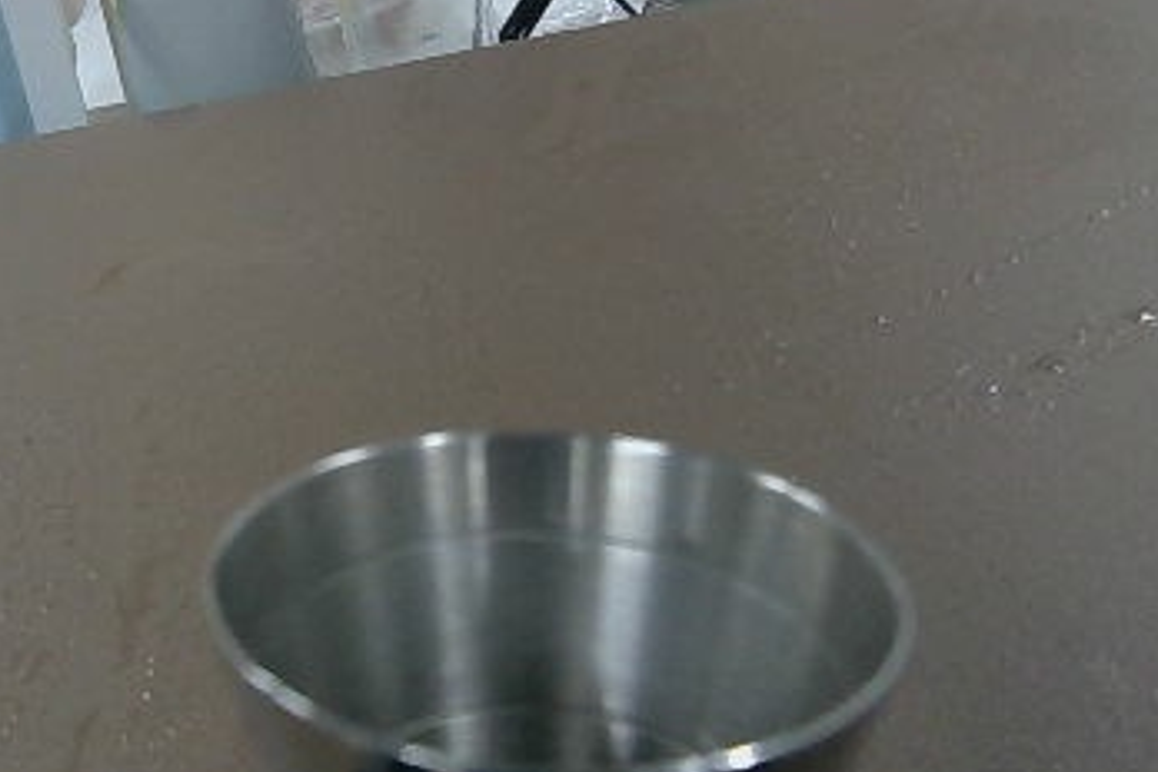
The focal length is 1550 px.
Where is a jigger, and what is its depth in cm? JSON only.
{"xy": [567, 677], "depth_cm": 21.4}
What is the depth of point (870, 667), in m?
0.206
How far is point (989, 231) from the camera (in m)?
0.370
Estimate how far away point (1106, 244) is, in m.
0.356
